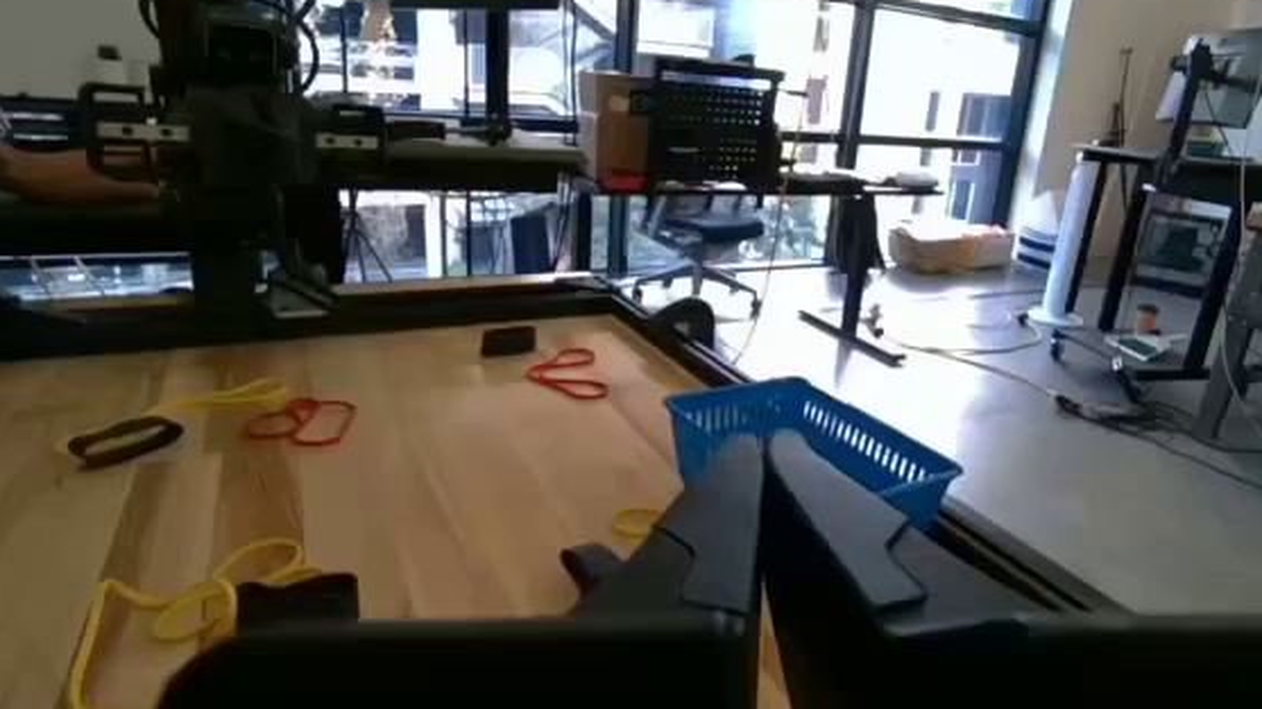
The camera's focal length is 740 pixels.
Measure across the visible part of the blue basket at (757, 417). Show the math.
Actual span ~ 17.0 cm
Edges: (670, 417), (960, 471)
Span in the image = sqrt((960 - 670)**2 + (471 - 417)**2) = 295 px
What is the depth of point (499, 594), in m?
0.364
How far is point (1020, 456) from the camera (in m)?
2.410
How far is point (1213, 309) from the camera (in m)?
2.934
